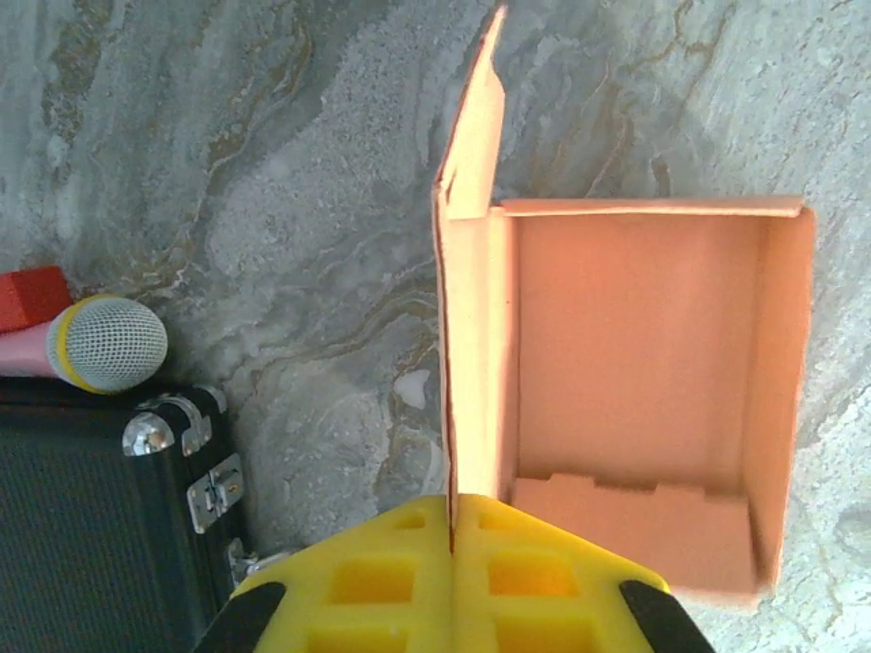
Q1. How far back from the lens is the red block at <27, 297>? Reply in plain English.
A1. The red block at <27, 297> is at a depth of 11.4in.

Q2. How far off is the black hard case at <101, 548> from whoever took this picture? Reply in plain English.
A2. The z-distance from the camera to the black hard case at <101, 548> is 10.4in.

